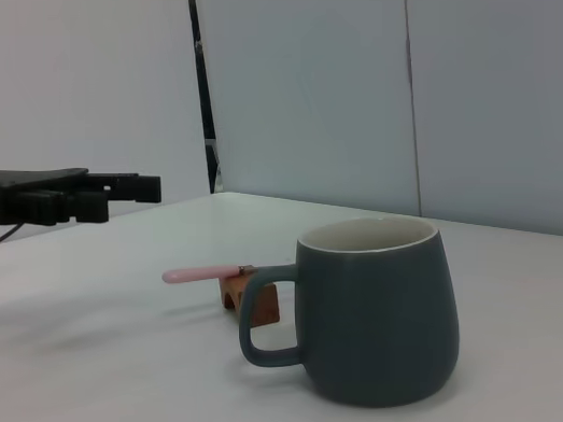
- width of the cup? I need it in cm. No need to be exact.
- 12 cm.
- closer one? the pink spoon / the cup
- The cup.
